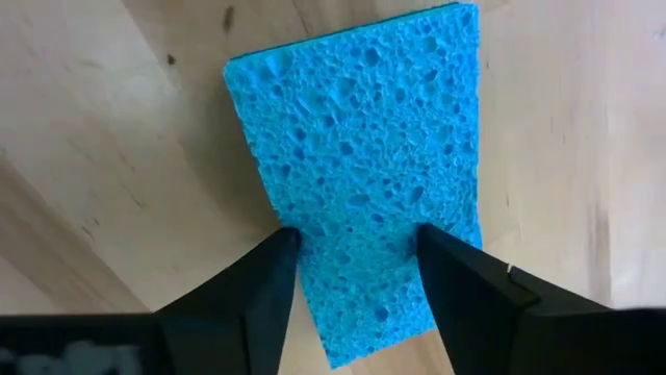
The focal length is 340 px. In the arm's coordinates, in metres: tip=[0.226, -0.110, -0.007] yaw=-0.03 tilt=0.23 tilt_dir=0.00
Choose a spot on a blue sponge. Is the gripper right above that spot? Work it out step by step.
Blue sponge: at (364, 156)
Where the gripper would land: (363, 242)
Gap right in the image ≈ -0.004 m
Gap up in the image ≈ 0.032 m
Image right, in the arm's axes = (cos(yaw), sin(yaw)) = (cos(-0.03), sin(-0.03)) = (1.000, -0.030)
Image up, in the arm's axes = (-sin(yaw), cos(yaw)) = (0.030, 1.000)
Move = gap right · image right + gap up · image up = -0.004 · (1.000, -0.030) + 0.032 · (0.030, 1.000) = (-0.003, 0.032) m
Target = tip + move = (0.226, -0.110) + (-0.003, 0.032) = (0.223, -0.078) m
Length of the move = √((-0.003)² + 0.032²) = 0.032 m
Lined up (within 0.02 m)? 0.032 ≥ 0.02, so no
